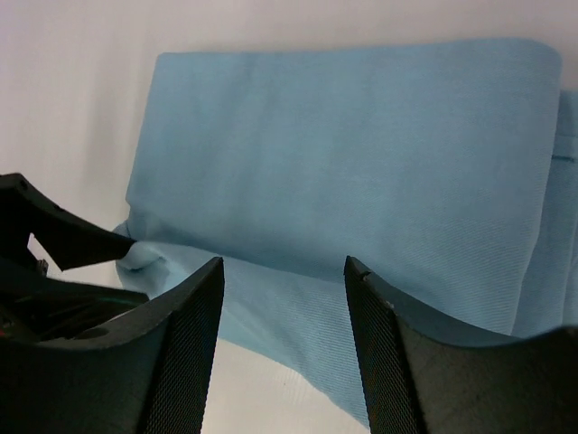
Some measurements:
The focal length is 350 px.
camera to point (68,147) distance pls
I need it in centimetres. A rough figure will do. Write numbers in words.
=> forty-seven centimetres
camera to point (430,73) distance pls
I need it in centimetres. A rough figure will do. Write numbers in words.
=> twenty-three centimetres
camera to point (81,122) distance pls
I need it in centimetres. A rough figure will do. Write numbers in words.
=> forty-five centimetres
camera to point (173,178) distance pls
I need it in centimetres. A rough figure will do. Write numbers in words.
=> thirty-four centimetres
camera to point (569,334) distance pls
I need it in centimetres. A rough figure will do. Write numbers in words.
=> four centimetres
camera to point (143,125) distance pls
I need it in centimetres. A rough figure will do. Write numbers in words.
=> thirty-six centimetres
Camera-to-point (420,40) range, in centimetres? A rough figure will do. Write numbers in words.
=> twenty-five centimetres
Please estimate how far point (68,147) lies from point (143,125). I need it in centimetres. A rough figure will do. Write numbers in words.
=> eighteen centimetres
